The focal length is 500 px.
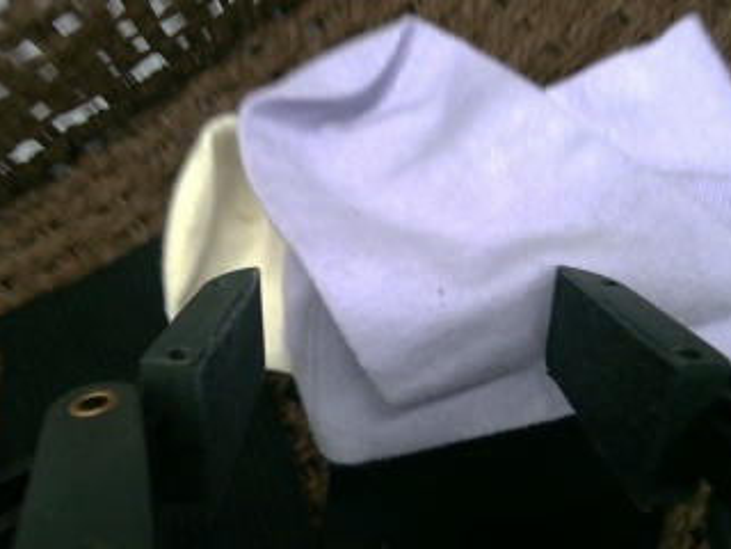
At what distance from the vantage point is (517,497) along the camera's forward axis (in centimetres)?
13.0

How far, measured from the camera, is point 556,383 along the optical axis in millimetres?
92

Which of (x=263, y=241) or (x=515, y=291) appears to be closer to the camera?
(x=515, y=291)

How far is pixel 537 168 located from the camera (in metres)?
0.12

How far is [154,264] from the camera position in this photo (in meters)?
0.15

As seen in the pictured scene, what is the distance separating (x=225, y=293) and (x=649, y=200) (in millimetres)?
91

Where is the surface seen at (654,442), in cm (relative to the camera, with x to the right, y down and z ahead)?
(3.9, 2.2, 6.7)

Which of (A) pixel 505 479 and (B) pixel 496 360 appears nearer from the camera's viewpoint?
(B) pixel 496 360

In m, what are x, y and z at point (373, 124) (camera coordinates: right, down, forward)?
(0.002, -0.042, 0.138)

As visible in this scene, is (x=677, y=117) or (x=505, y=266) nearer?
(x=505, y=266)

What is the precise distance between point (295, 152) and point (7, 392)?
11.5 centimetres

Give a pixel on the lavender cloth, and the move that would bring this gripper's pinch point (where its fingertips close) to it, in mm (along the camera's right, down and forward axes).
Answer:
(508, 216), offset (26, -21, 0)

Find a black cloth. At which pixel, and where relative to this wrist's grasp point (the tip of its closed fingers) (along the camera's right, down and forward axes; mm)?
(442, 490), offset (13, 50, 19)

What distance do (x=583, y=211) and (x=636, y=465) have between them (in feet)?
0.19

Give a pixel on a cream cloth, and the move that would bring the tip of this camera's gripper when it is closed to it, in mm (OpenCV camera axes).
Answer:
(213,234), offset (-49, -19, 23)

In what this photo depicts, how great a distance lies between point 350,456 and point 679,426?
6.6 cm

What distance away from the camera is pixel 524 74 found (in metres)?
0.16

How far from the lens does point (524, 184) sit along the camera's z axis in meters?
0.12

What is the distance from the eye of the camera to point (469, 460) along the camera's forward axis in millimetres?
133

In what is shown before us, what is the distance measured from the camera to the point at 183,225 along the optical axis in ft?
0.44
